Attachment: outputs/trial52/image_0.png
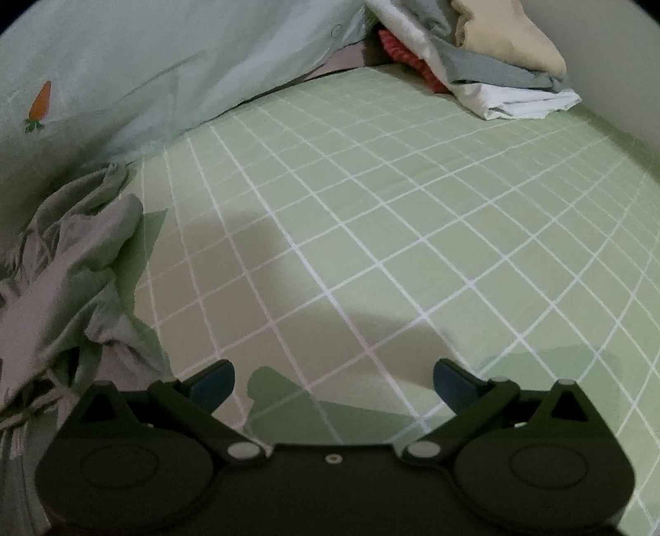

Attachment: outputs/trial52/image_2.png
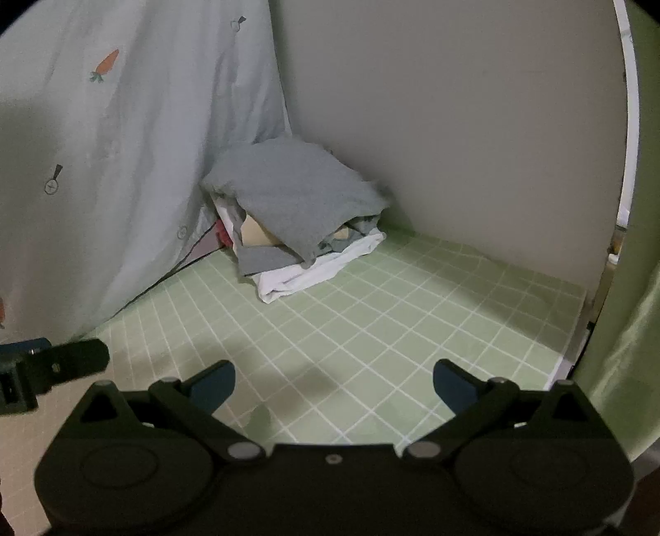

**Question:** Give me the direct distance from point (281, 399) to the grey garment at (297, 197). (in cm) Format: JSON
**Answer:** {"value_cm": 29.3}

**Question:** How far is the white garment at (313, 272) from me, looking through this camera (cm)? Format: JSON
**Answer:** {"value_cm": 49.2}

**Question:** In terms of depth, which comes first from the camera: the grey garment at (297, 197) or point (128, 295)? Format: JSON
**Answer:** {"value": "grey garment at (297, 197)"}

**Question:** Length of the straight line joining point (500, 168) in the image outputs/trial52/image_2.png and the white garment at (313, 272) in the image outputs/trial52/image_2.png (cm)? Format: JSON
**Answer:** {"value_cm": 32.6}

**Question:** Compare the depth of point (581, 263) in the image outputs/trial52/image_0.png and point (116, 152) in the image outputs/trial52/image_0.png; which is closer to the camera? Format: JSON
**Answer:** {"value": "point (581, 263) in the image outputs/trial52/image_0.png"}

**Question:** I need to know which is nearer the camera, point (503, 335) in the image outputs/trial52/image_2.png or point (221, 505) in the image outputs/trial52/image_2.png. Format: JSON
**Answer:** {"value": "point (221, 505) in the image outputs/trial52/image_2.png"}

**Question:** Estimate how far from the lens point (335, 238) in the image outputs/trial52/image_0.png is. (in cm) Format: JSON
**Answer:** {"value_cm": 22.0}

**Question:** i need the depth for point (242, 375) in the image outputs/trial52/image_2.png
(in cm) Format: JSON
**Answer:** {"value_cm": 36.2}

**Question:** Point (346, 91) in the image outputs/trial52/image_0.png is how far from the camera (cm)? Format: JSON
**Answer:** {"value_cm": 39.6}

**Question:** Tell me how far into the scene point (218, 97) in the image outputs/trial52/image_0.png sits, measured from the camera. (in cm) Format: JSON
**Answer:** {"value_cm": 37.1}

